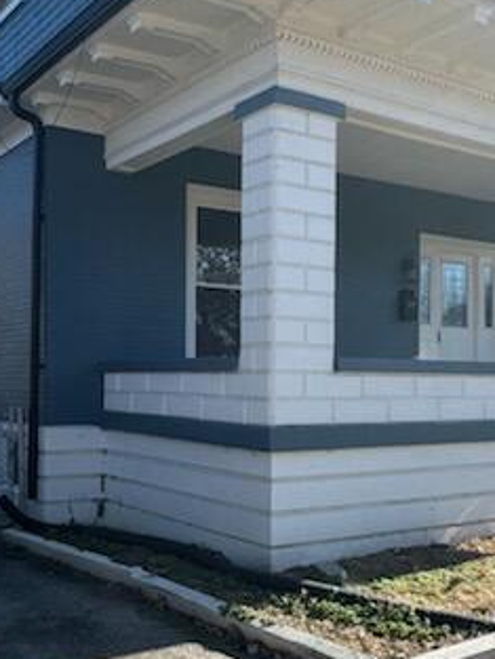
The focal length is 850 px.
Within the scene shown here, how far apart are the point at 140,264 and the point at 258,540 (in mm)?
3536

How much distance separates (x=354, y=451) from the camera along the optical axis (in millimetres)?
6415

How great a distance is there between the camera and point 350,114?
6.82 m

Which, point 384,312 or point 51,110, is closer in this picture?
point 51,110

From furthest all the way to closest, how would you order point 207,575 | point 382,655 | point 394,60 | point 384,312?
1. point 384,312
2. point 394,60
3. point 207,575
4. point 382,655

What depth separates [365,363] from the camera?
652 centimetres

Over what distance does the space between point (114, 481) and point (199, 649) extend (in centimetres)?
339

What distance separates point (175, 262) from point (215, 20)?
115 inches

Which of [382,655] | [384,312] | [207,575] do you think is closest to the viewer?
[382,655]

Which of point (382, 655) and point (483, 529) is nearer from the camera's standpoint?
point (382, 655)

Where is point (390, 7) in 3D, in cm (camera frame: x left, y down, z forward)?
(-99, -225, 623)

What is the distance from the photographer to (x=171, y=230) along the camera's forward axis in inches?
345

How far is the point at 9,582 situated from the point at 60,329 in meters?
2.67

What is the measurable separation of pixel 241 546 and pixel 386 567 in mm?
1046

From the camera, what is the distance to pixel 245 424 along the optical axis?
6118 millimetres

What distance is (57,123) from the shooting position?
8.13 meters

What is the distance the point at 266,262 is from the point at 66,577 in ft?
9.07

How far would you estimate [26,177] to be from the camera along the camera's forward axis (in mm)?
8459

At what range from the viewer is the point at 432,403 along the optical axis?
7013mm

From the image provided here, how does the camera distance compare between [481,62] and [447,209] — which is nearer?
[481,62]

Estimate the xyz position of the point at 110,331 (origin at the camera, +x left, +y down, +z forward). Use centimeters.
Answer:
(135, 2, 832)

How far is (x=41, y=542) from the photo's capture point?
704cm

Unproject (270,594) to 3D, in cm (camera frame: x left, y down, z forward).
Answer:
(-15, 171, 546)
